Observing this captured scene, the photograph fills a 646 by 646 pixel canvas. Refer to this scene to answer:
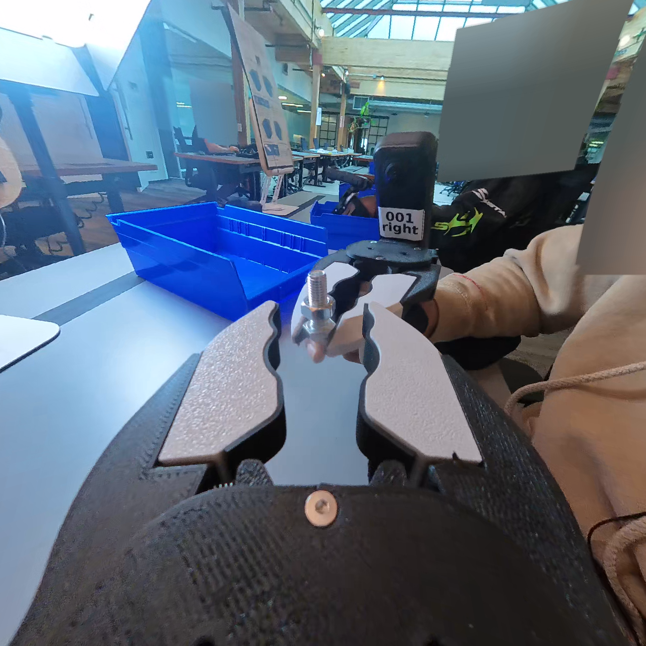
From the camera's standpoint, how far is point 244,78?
4.378 meters

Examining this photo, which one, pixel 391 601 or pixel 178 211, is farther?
pixel 178 211

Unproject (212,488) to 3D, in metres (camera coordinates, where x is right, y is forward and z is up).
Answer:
(-0.025, 0.061, -0.037)

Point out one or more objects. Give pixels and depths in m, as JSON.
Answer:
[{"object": "bolt", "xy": [316, 290], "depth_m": 0.140}]

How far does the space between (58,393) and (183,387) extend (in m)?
0.289

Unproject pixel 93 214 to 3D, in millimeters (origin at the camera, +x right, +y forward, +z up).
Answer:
(-2600, 3069, 1232)

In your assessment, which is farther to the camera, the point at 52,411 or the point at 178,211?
the point at 178,211

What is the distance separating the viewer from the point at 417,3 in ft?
15.785

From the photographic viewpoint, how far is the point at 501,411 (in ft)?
0.243

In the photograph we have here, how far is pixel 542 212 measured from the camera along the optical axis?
76.3cm

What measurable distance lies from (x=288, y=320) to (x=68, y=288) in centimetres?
35.8

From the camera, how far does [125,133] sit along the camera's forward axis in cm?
421.2

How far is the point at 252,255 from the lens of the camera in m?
0.575

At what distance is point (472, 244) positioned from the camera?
831 mm

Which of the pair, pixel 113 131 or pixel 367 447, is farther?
pixel 113 131

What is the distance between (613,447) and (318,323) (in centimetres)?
21.6

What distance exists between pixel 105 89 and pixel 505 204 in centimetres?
95.7

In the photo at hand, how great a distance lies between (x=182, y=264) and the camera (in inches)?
15.07
